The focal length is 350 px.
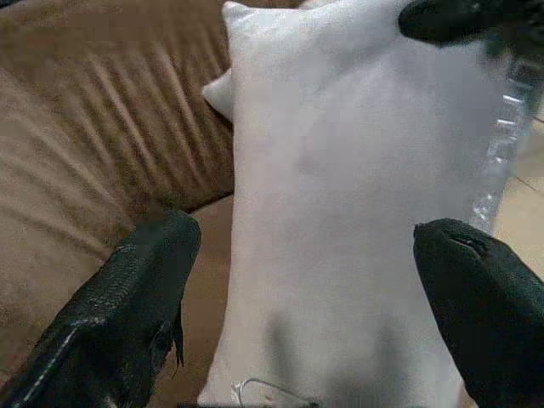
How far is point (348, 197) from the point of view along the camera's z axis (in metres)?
0.262

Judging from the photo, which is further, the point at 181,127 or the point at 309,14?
the point at 181,127

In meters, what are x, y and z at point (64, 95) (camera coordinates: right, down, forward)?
(-0.303, -0.153, 0.490)

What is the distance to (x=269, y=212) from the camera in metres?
0.284

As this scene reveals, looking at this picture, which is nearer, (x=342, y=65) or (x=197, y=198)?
(x=342, y=65)

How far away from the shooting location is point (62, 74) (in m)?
0.489

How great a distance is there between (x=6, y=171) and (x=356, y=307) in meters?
0.437

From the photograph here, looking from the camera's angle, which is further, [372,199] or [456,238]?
[372,199]

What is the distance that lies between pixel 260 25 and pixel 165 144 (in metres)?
0.344

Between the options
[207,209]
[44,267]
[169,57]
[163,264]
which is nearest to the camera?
[163,264]

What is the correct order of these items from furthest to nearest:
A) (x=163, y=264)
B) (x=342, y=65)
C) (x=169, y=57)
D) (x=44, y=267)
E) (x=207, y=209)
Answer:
(x=207, y=209) → (x=169, y=57) → (x=44, y=267) → (x=342, y=65) → (x=163, y=264)

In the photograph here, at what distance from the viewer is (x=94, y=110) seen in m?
0.514

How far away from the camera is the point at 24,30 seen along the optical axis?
47.7 centimetres

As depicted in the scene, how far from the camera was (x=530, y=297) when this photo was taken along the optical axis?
64mm

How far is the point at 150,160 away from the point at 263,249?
368 millimetres

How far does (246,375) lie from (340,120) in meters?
0.227

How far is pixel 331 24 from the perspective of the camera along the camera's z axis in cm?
25.2

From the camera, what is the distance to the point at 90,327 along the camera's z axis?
0.056m

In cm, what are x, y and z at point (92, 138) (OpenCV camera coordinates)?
(-27.7, -9.6, 51.6)

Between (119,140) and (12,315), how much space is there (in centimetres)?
27.9

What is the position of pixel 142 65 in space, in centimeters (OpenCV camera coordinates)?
(-21.4, -21.6, 54.5)

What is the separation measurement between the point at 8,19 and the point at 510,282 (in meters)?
0.643

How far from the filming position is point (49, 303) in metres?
0.422
